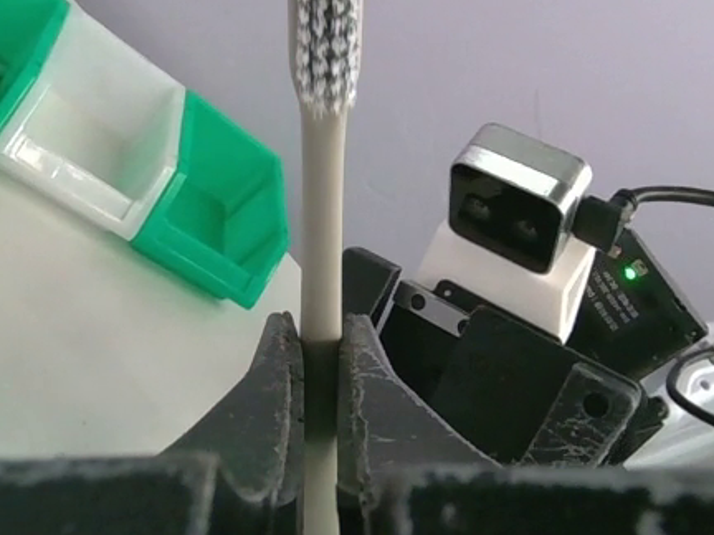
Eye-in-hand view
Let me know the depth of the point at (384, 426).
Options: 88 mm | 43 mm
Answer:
88 mm
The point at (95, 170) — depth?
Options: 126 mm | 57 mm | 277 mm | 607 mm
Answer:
607 mm
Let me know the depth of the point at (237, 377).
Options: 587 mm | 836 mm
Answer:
587 mm
